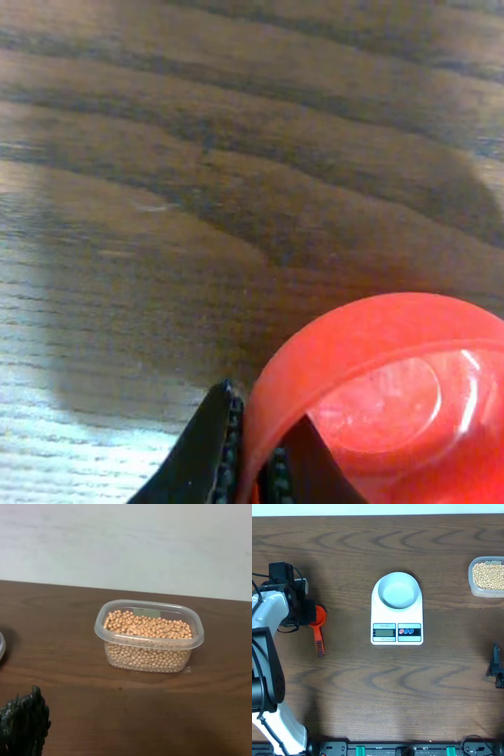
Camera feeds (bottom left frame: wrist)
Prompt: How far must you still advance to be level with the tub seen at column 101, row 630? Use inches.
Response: 8.2 in in the pointing direction.

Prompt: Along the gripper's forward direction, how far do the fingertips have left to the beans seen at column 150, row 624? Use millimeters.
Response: I'd say 273 mm.

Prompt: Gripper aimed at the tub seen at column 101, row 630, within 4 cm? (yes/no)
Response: no

